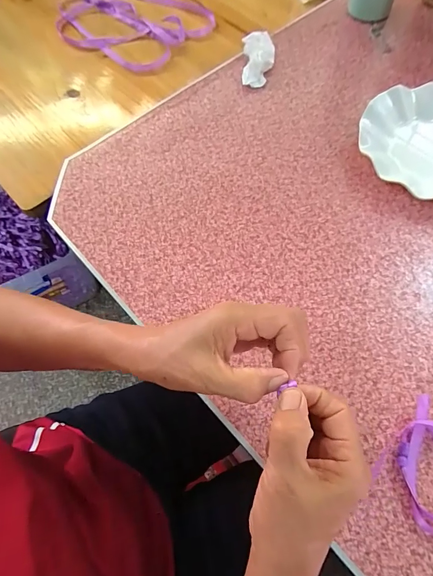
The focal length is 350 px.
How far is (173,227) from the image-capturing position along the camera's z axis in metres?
0.424

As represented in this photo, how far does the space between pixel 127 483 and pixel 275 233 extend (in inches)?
13.22

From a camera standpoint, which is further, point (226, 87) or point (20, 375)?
point (20, 375)

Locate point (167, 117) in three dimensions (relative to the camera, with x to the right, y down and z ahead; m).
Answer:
(-0.066, -0.228, 0.505)

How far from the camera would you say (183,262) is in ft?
1.316

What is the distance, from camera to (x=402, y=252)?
39.5 centimetres

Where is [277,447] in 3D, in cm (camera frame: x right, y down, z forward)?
(3.7, 9.8, 20.4)

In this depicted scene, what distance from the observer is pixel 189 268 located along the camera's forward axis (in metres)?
0.396

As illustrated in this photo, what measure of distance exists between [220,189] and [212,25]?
371 millimetres

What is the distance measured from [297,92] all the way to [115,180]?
0.285 meters

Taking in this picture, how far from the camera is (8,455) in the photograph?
28.3 centimetres

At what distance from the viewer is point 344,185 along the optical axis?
443mm

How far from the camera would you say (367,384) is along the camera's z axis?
330 millimetres

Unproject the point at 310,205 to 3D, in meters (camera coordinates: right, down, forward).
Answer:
(0.113, -0.096, 0.429)

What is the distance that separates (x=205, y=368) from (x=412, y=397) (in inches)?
8.52

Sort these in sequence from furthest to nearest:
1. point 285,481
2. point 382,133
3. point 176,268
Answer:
point 382,133, point 176,268, point 285,481

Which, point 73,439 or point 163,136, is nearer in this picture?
point 73,439

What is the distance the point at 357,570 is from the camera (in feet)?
0.849

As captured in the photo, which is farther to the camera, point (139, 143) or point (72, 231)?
point (139, 143)

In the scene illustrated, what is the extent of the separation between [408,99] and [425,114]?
0.099ft

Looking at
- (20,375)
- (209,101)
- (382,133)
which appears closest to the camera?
(382,133)

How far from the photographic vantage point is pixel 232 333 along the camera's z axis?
0.243m
